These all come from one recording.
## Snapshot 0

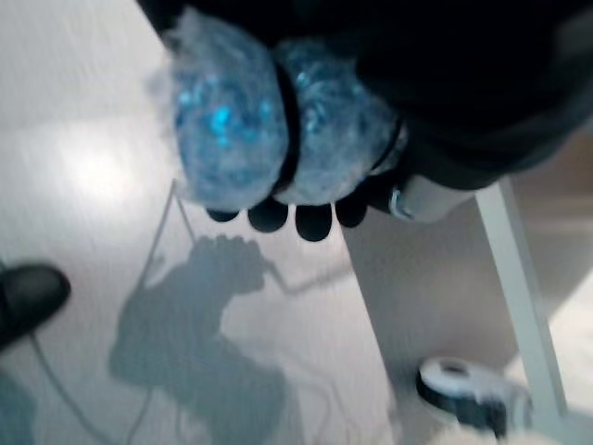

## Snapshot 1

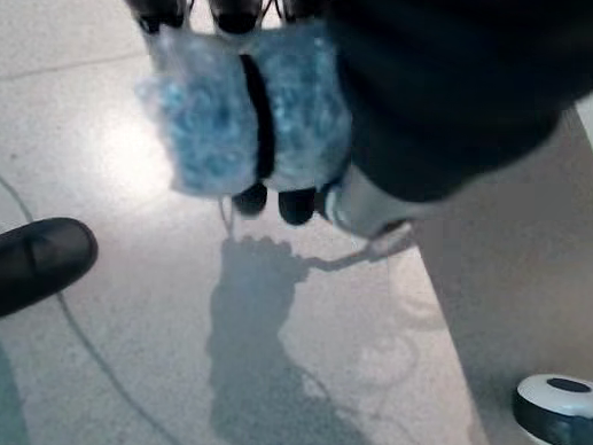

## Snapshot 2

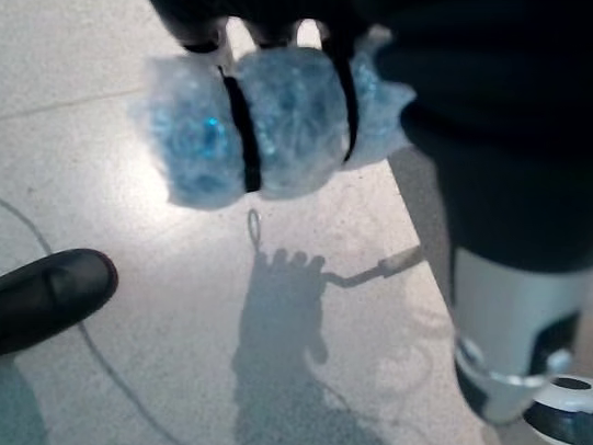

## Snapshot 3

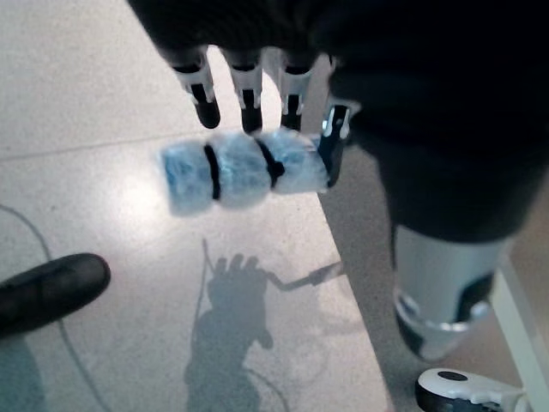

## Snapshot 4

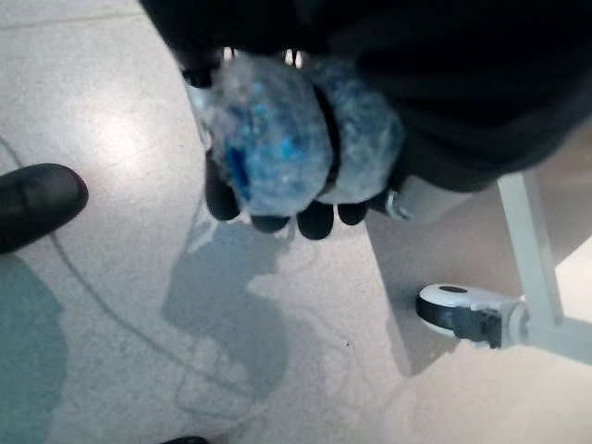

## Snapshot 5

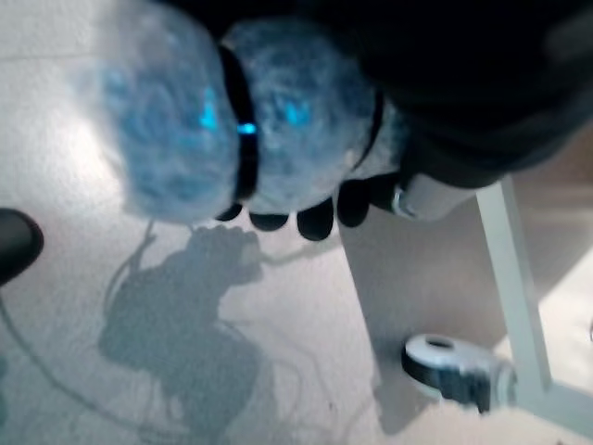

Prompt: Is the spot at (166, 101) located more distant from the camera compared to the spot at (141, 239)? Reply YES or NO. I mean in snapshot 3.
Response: YES

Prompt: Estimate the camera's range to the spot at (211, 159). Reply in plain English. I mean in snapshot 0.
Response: Depth: 6.8 centimeters.

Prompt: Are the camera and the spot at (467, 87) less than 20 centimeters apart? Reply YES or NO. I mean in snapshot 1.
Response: YES

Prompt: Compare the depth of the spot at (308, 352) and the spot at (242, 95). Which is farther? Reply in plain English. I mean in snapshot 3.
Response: I think the spot at (308, 352).

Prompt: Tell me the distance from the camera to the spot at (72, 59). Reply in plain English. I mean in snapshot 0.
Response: Approximately 32.9 centimeters.

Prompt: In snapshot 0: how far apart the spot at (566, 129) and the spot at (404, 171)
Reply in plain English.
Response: Around 4.1 centimeters.

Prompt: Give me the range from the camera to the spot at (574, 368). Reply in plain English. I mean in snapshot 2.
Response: About 44.8 centimeters from the camera.

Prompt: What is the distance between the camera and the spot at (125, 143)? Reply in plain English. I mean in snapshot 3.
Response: 41.6 centimeters from the camera.

